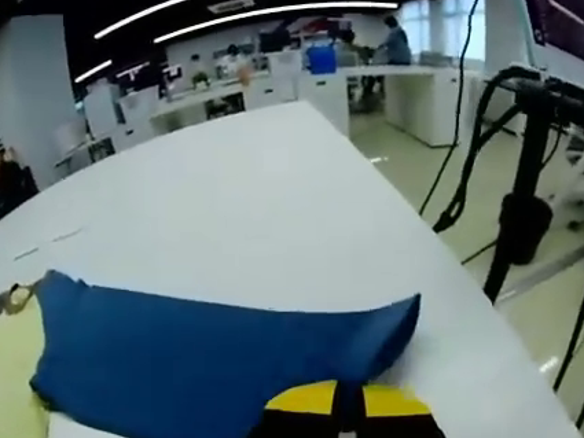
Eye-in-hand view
Prompt: Which is farther from the spot the photo was taken from, point (x=430, y=131) or point (x=515, y=269)?
Response: Looks like point (x=430, y=131).

Prompt: closer one? point (x=331, y=350) / point (x=274, y=209)
Response: Point (x=331, y=350) is in front.

Prompt: In this image, which is closer: point (x=256, y=220) or point (x=333, y=105)?
Response: Point (x=256, y=220) is the nearer one.

Prompt: What's the as-the-crow-flies distance from point (x=430, y=131) to point (x=333, y=105)? (in millimeters)
Response: 907 mm or so.

